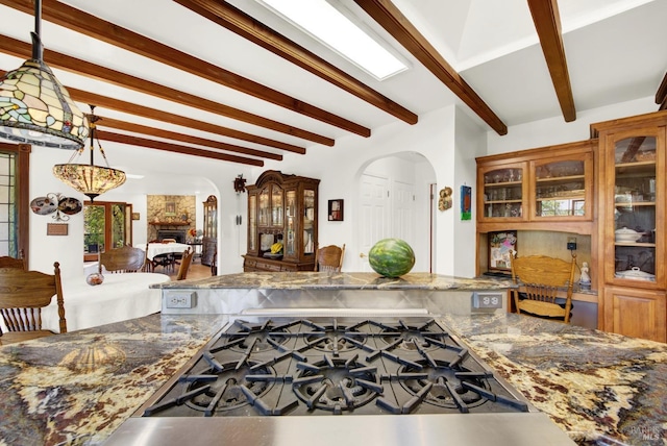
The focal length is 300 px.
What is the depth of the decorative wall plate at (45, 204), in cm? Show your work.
Edge pixels: (29, 206), (57, 206)
Physical span ≈ 33.3 cm
Span in the image = 57 - 29 = 28 px
Depth = focal length · physical span / span in the image = 300 · 33.3 / 28 = 356.8 cm
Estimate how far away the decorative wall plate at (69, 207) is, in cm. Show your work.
Edge pixels: (57, 206), (82, 206)
Physical span ≈ 31.2 cm
Span in the image = 82 - 57 = 25 px
Depth = focal length · physical span / span in the image = 300 · 31.2 / 25 = 374.4 cm
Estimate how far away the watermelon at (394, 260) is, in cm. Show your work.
Edge pixels: (367, 257), (415, 257)
Physical span ≈ 23.6 cm
Span in the image = 415 - 367 = 48 px
Depth = focal length · physical span / span in the image = 300 · 23.6 / 48 = 147.5 cm
